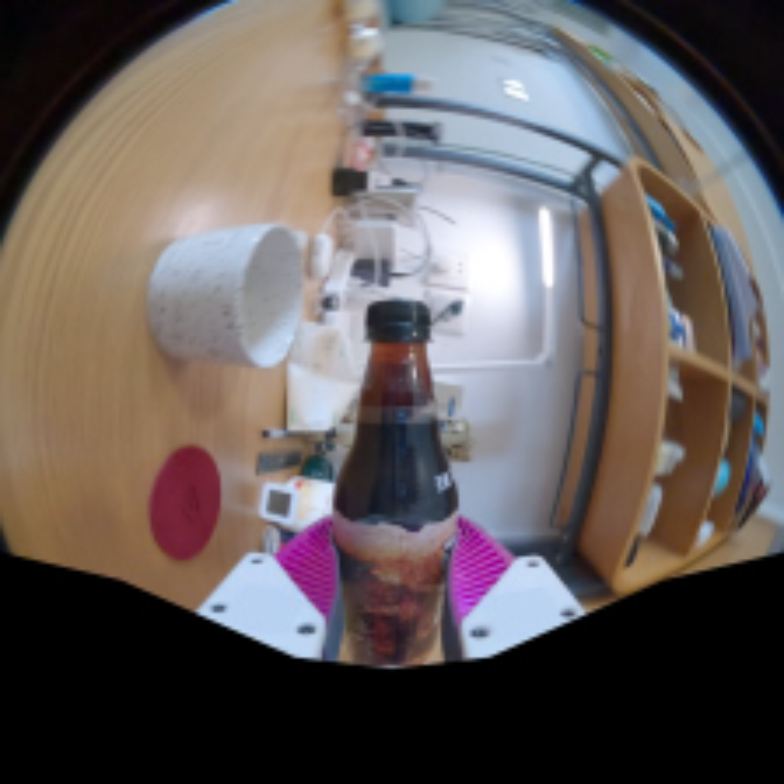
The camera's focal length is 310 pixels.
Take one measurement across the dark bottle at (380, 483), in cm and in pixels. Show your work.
Actual size: about 4.2 cm
Edge pixels: (337, 483), (453, 483)
Size in the image = 453 - 337 = 116 px
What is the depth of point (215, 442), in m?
0.207
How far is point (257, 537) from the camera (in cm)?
28.2
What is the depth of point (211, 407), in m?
0.201
